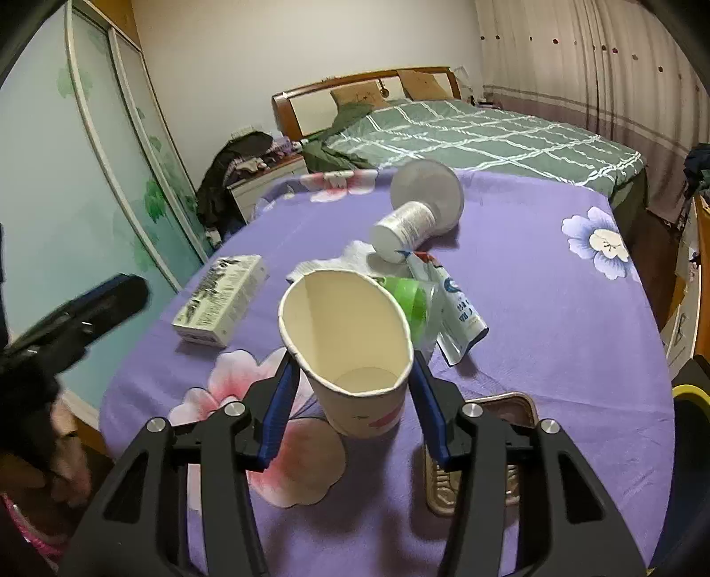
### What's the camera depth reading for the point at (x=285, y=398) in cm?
9.1 centimetres.

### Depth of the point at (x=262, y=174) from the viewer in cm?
172.8 centimetres.

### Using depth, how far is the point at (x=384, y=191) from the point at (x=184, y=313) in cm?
35.2 centimetres.

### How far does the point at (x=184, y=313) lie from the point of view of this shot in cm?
26.7 centimetres.

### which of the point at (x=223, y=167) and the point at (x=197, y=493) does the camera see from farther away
The point at (x=223, y=167).

